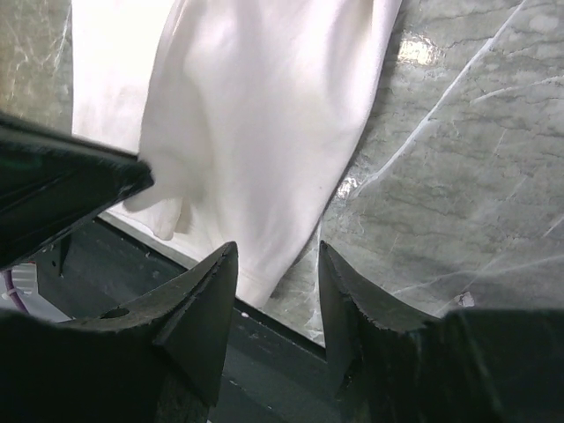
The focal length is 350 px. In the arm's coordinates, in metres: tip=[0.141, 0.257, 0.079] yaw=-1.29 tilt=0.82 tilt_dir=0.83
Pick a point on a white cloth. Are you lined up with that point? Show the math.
White cloth: pixel (261, 90)
Going straight down, the gripper lands at: (338, 220)
Gap right in the picture ≈ -0.037 m
Gap up in the picture ≈ 0.074 m
Picture right, in the arm's axes = (cos(yaw), sin(yaw)) = (cos(-1.29), sin(-1.29)) = (0.277, -0.961)
Picture up, in the arm's axes = (-sin(yaw), cos(yaw)) = (0.961, 0.277)
Move = gap right × picture right + gap up × picture up = -0.037 × (0.277, -0.961) + 0.074 × (0.961, 0.277) = (0.061, 0.056) m
Goal = tip + move = (0.141, 0.257) + (0.061, 0.056) = (0.202, 0.313) m
Distance to move = √(0.061² + 0.056²) = 0.083 m
Lined up (within 0.02 m)? 0.083 ≥ 0.02, so no
